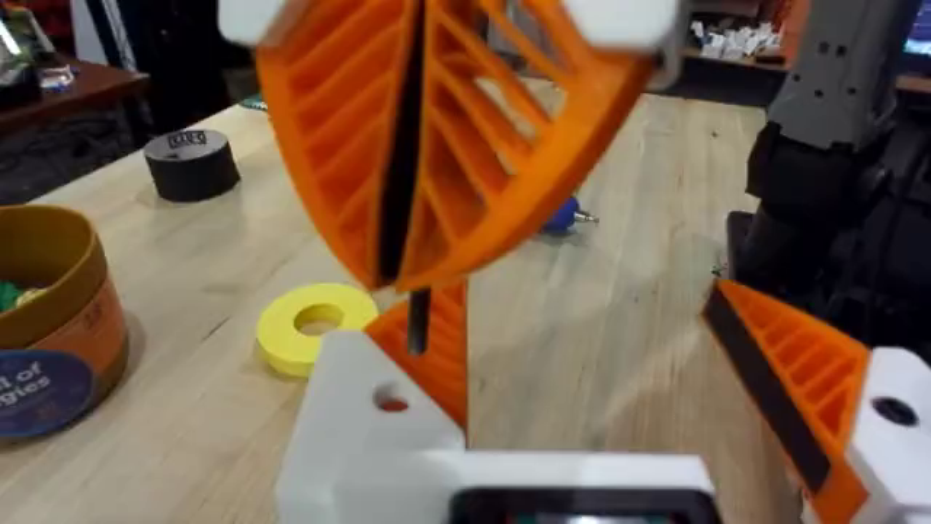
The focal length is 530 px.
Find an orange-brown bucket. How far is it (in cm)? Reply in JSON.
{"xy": [63, 329], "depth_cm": 30.6}
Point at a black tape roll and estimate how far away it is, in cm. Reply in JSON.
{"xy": [189, 155], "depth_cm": 56.4}
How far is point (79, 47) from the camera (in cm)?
274.5
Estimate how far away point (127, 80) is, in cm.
144.0
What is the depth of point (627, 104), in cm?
10.4
